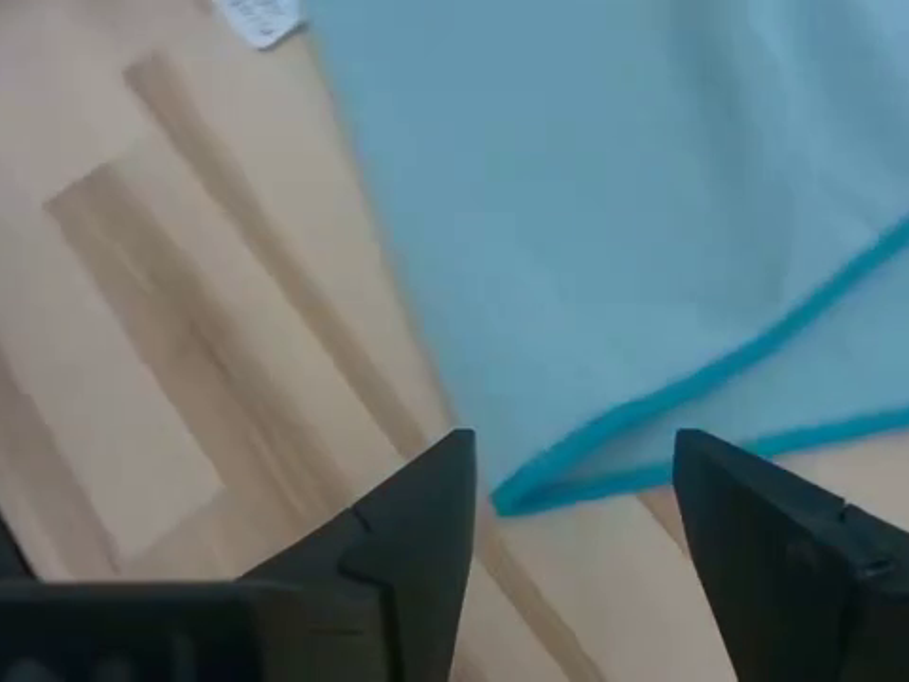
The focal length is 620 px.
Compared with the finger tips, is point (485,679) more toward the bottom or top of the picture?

Bottom.

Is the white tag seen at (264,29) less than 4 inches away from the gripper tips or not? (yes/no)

No.

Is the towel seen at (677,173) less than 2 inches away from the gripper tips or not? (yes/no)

No.

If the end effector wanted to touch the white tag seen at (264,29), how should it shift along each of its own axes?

3.8 inches left, 3.2 inches up, 5.2 inches forward.

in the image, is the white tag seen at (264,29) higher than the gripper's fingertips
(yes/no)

Yes.

